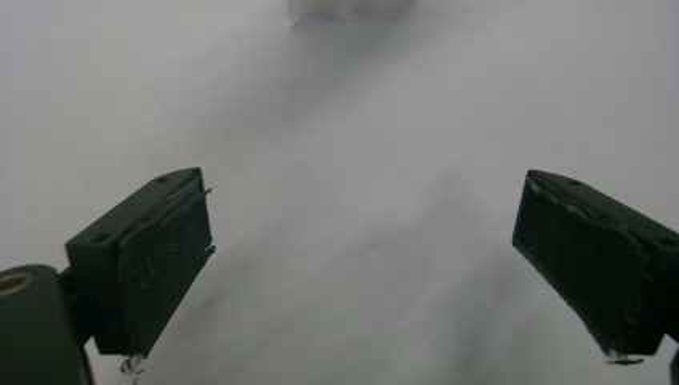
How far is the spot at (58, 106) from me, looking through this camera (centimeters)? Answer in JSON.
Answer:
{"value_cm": 13.9}
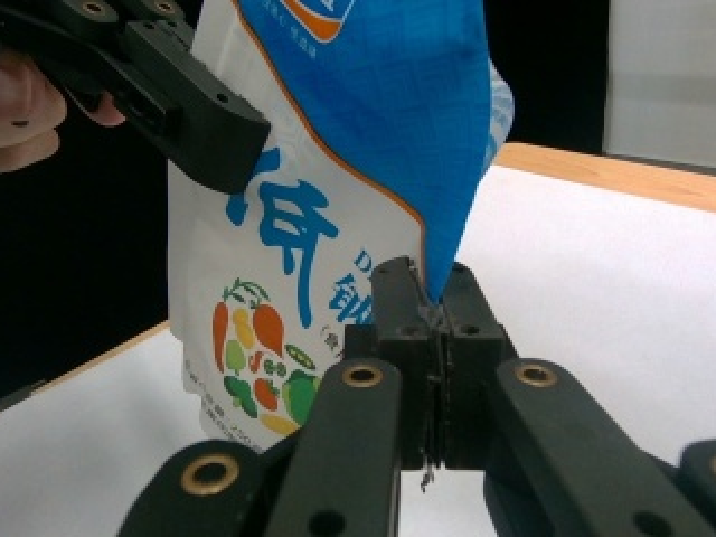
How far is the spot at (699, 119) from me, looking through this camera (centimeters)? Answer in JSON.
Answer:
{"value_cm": 133.7}
